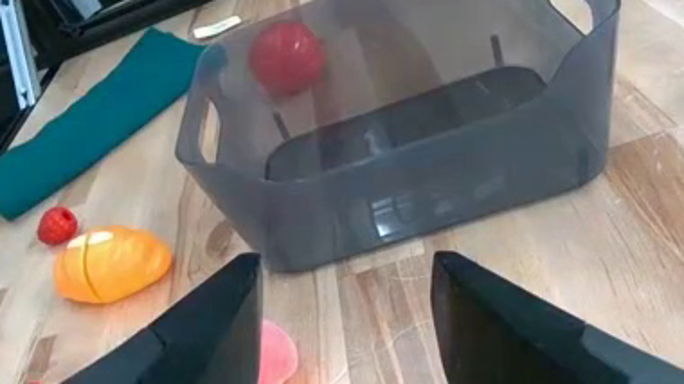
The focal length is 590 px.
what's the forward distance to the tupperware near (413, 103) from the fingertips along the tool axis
About 27.6 centimetres along the axis.
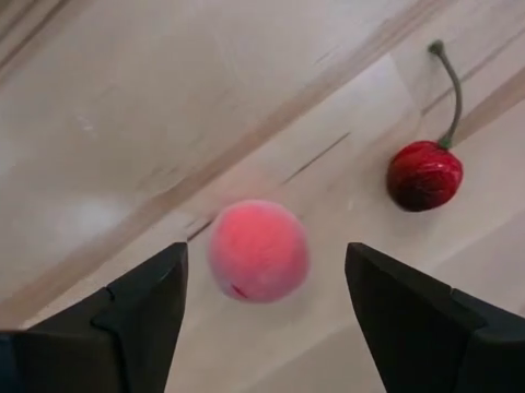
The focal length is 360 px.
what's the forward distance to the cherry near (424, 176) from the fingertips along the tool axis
About 1.2 centimetres along the axis.
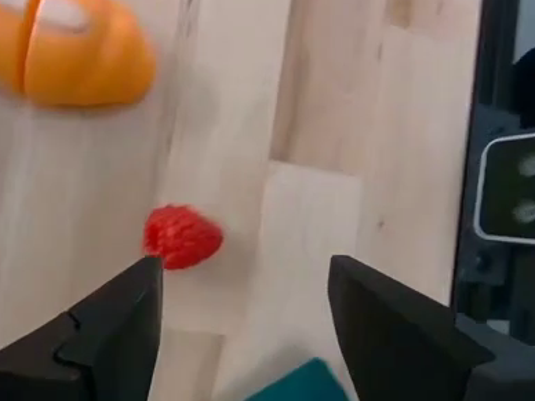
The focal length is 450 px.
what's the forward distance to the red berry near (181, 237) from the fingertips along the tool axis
About 4.1 centimetres along the axis.
